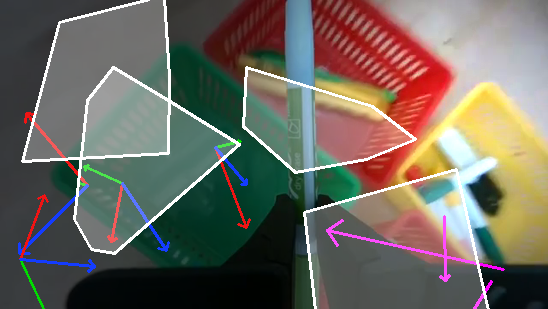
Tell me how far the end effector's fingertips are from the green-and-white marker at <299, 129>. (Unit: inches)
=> 1.3 inches
